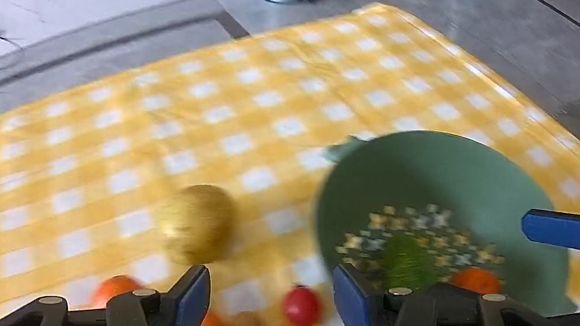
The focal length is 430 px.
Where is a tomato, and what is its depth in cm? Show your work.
Pixel: (302, 308)
Edge pixels: (282, 306), (321, 306)
Size in the image = 321 - 282 = 39 px
Physical size ~ 2.8 cm
Distance from the camera = focal length * physical size / size in the image = 430 * 2.8 / 39 = 30.9 cm
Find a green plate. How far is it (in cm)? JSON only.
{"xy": [420, 168], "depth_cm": 35.3}
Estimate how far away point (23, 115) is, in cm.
49.1
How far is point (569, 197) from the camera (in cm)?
38.3
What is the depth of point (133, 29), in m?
1.485
